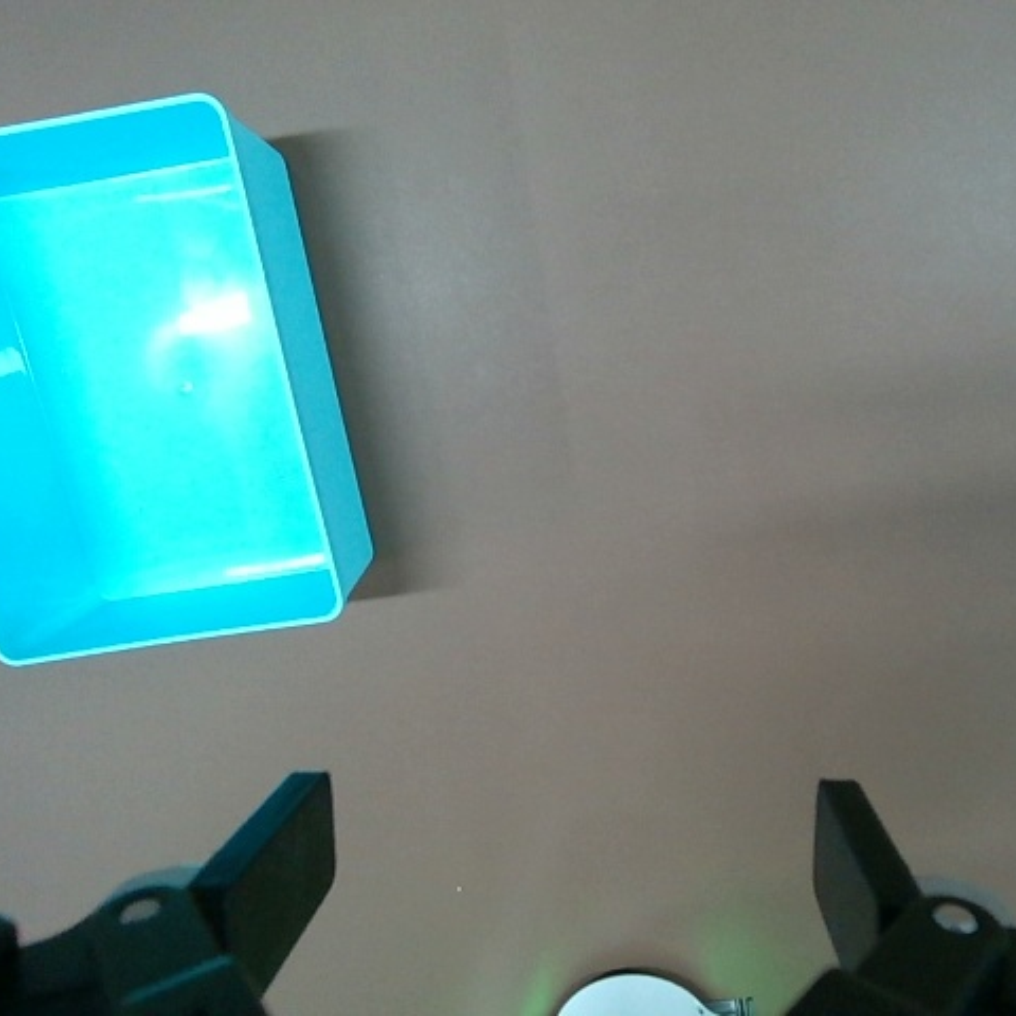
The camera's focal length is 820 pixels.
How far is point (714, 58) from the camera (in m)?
0.541
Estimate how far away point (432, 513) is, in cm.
61.9
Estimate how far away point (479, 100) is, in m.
0.549
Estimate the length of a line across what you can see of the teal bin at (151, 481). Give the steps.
Physical span ≈ 32.9 cm
Edges: (84, 115), (177, 640)
Span in pixels = √((177 − 84)² + (640 − 115)²) = 533 px
